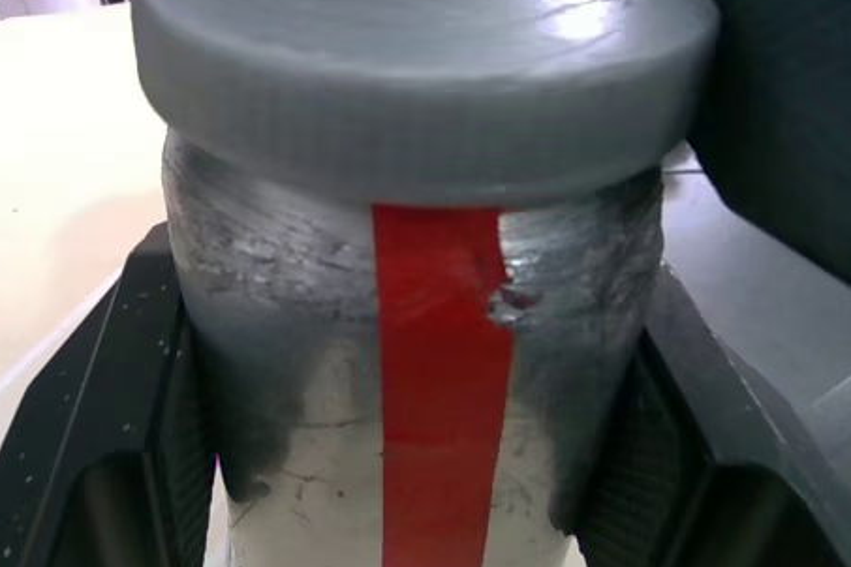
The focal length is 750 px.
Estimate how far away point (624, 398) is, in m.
0.069
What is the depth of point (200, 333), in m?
0.069
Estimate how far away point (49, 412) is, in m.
0.063
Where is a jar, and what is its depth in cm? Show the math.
Location: (419, 427)
Endpoints: (177, 266), (658, 266)
Apparent size = 658 - 177 = 481 px
True size ≈ 4.2 cm
Distance = focal length × true size / apparent size = 750 × 4.2 / 481 = 6.5 cm
